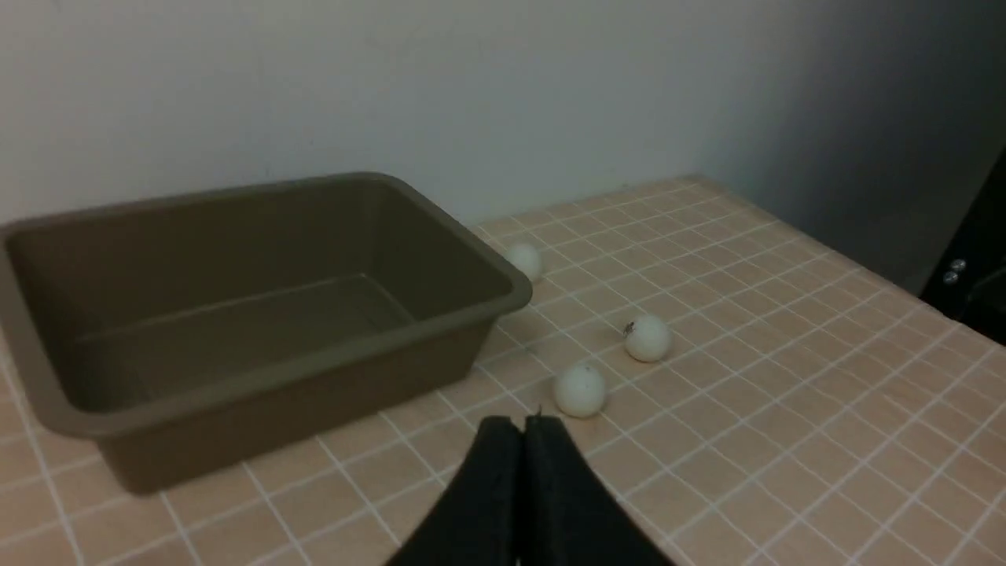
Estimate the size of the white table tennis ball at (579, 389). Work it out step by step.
Actual size ≈ 4.0 cm
Edges: (579, 364), (579, 417)
Size in pixels = 417 - 364 = 53 px
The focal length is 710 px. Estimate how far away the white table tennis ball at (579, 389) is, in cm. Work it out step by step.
Depth = focal length × actual size / size in pixels = 710 × 4.0 / 53 = 53.6 cm
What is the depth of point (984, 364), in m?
0.734
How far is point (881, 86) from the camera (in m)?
1.188
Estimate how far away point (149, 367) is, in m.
0.505
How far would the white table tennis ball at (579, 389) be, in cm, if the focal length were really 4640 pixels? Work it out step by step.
Depth = focal length × actual size / size in pixels = 4640 × 4.0 / 53 = 350.2 cm
